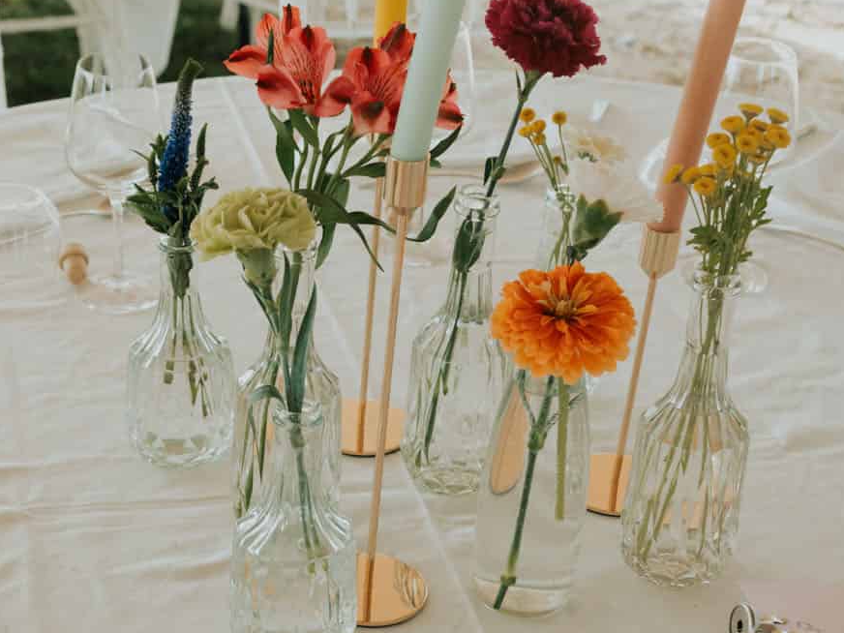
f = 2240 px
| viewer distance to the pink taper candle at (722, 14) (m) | 1.2 |
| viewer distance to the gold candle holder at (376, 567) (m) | 1.4 |
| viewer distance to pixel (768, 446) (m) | 1.5 |
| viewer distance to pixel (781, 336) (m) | 1.6 |
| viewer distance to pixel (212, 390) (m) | 1.4 |
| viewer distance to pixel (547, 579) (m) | 1.3 |
